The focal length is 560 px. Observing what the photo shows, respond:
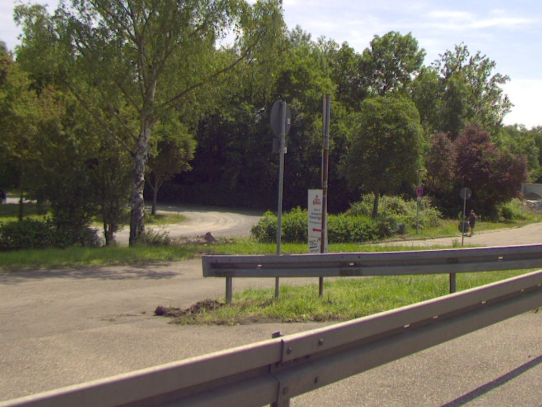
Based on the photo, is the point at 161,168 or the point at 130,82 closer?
the point at 130,82

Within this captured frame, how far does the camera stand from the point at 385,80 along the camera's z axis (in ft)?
197

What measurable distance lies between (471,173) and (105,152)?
123ft

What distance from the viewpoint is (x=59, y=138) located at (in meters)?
25.6

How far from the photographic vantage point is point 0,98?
71.6 ft

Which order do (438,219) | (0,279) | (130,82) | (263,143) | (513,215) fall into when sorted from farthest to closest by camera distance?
(513,215), (263,143), (438,219), (130,82), (0,279)

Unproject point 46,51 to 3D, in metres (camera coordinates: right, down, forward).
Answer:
(-7.13, -4.64, 17.19)

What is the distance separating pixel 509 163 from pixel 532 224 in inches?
226

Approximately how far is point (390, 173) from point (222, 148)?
2204cm

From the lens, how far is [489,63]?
75.6m

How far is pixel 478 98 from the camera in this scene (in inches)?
2789

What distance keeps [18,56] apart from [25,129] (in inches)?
295

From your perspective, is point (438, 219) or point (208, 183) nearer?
point (438, 219)

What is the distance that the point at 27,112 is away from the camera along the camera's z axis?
73.9 feet

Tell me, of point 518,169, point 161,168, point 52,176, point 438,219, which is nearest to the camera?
point 52,176

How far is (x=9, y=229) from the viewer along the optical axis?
76.2ft

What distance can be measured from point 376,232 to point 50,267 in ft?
76.1

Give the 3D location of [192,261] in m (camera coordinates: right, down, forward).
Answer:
(-2.16, 1.52, 15.27)

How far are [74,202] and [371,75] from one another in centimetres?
4745

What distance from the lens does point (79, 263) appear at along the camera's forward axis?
13674 mm

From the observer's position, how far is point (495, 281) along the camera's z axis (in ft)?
42.5

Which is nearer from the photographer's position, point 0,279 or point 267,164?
point 0,279

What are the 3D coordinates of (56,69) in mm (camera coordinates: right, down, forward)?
(-7012, -4212, 17763)
